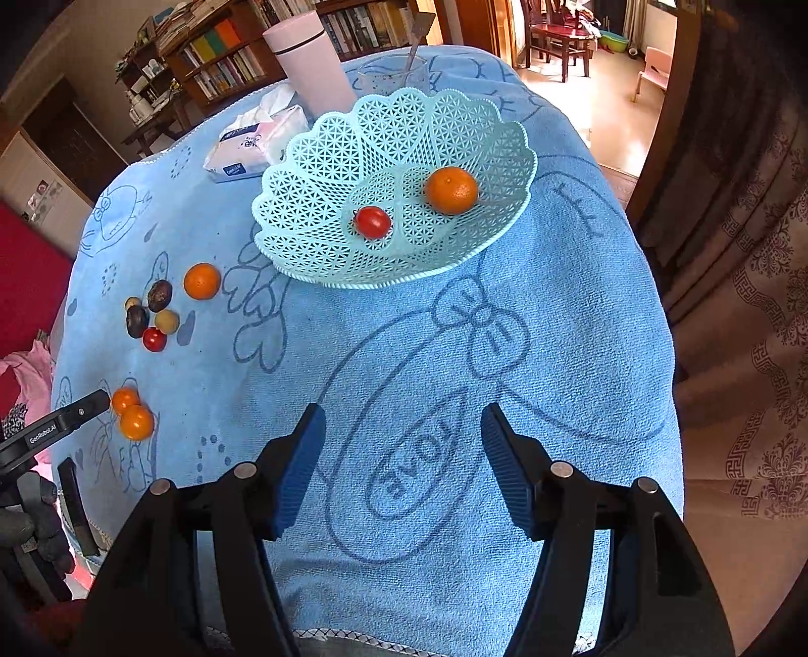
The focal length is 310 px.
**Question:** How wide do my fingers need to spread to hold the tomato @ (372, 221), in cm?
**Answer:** 2.9 centimeters.

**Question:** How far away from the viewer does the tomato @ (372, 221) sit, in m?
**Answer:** 0.223 meters.

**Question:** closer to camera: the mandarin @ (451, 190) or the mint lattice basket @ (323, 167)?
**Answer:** The mandarin.

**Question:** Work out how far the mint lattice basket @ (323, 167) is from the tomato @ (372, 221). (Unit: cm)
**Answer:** 9.5 centimeters.

